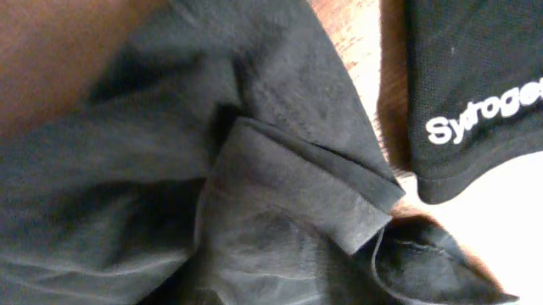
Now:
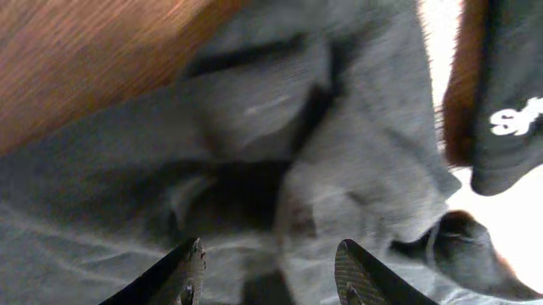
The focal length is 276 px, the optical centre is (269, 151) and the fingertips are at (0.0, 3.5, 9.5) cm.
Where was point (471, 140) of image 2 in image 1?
[409, 149]
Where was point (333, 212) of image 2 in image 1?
[264, 227]
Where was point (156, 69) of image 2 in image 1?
[68, 92]
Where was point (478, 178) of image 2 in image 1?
[421, 186]
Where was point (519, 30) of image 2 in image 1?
[440, 35]
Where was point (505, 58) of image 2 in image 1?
[429, 64]
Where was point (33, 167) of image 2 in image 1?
out of view
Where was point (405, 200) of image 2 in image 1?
[326, 215]
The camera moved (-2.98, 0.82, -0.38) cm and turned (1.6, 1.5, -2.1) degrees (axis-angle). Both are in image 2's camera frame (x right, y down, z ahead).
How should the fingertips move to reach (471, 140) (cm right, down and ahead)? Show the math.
Match in image 1: (409, 149)
Lens distortion: small
Corrected for the turn = (409, 149) rotated by (-1.6, -1.5, 2.1) degrees = (400, 162)
Parallax in x = 400 - 471 = -71 px
Pixels from centre = 400 - 269 = 131 px
Depth = (focal length * move right - pixels from centre * move ahead) / parallax = (276 * (-2.98) - 131 * (-0.38)) / (-71) = (-822.48 - (-49.78)) / (-71) = -772.7 / (-71) = 10.9 cm
Right of the camera = (x - centre x) * depth / focal length = (471 - 269) * 10.9 / 276 = 8.0 cm
Down from the camera = (y - centre y) * depth / focal length = (140 - 151) * 10.9 / 276 = -0.4 cm
Offset = (right, down, depth) - fingertips = (8.0, -0.4, 10.9) - (0.0, 3.5, 9.5) = (8.0, -3.9, 1.4) cm
Would the fingertips close on that exact spot? no
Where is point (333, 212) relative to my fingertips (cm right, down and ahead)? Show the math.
Match in image 1: (264, 227)
Lens distortion: small
Corrected for the turn = (264, 227) rotated by (-1.6, -1.5, 2.1) degrees = (254, 235)
Parallax in x = 254 - 333 = -79 px
Pixels from centre = 254 - 269 = -15 px
Depth = (focal length * move right - pixels from centre * move ahead) / parallax = (276 * (-2.98) - (-15) * (-0.38)) / (-79) = (-822.48 - 5.7) / (-79) = -828.18 / (-79) = 10.5 cm
Right of the camera = (x - centre x) * depth / focal length = (333 - 269) * 10.5 / 276 = 2.4 cm
Down from the camera = (y - centre y) * depth / focal length = (212 - 151) * 10.5 / 276 = 2.3 cm
Offset = (right, down, depth) - fingertips = (2.4, 2.3, 10.5) - (0.0, 3.5, 9.5) = (2.4, -1.2, 1.0) cm
Would the fingertips close on that exact spot? maybe
